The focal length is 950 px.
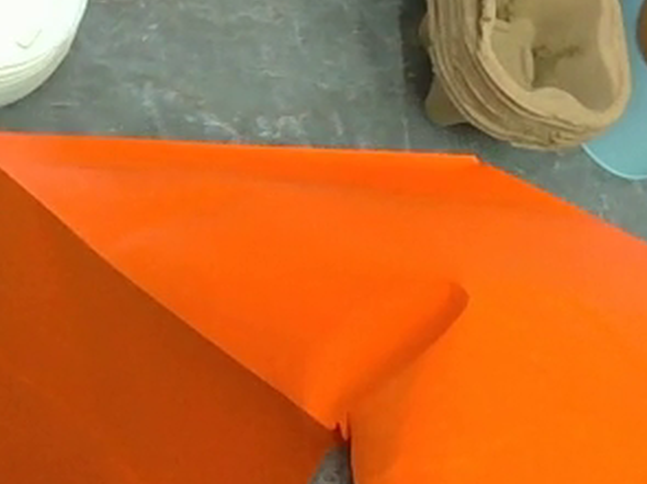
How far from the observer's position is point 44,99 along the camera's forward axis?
0.403m

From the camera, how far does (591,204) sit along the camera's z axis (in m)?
0.556

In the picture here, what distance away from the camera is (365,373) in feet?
0.506

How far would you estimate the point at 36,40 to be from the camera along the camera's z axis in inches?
14.16

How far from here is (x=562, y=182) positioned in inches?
21.66

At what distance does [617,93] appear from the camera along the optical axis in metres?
0.487

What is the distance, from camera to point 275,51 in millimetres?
472

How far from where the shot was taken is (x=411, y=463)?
0.414 ft

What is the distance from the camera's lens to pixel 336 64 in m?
0.490
